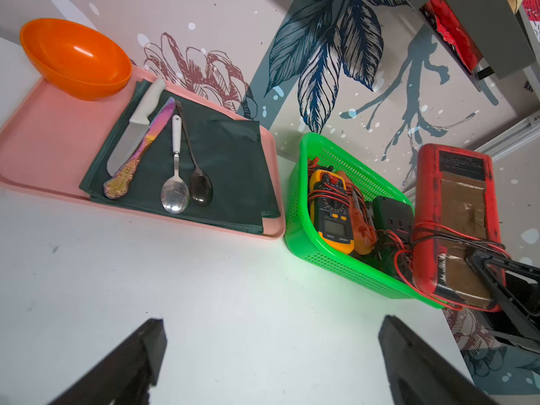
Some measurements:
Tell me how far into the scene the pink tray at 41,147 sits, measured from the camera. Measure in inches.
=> Roughly 10.7 inches.
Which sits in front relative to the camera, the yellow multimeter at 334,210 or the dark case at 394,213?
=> The yellow multimeter.
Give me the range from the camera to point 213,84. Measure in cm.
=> Roughly 44.6 centimetres.
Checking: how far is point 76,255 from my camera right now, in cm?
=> Roughly 24.3 centimetres.
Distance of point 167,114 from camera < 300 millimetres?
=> No.
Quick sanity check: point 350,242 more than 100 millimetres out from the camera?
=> Yes.
